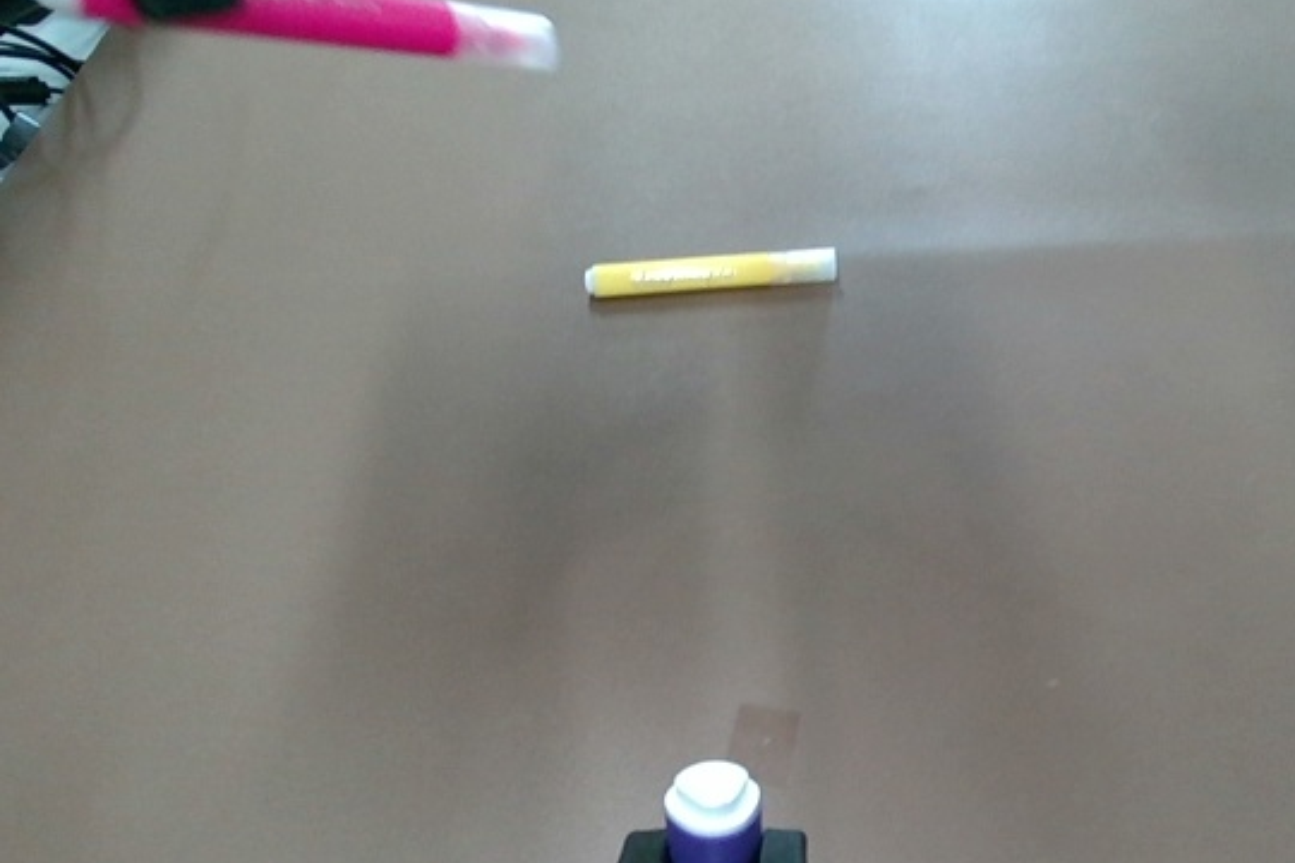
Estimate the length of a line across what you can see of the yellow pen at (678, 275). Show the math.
Physical size ≈ 13.3 cm
Edges: (585, 283), (839, 264)
Size in the image = √((839 - 585)² + (283 - 264)²) = 255 px
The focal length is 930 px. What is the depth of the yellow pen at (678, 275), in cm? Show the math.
Depth = focal length · physical size / size in the image = 930 · 13.3 / 255 = 48.5 cm
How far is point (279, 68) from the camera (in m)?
0.642
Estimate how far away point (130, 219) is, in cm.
54.9
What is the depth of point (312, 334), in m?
0.488
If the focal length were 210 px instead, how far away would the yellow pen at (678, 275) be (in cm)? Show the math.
Depth = focal length · physical size / size in the image = 210 · 13.3 / 255 = 11.0 cm
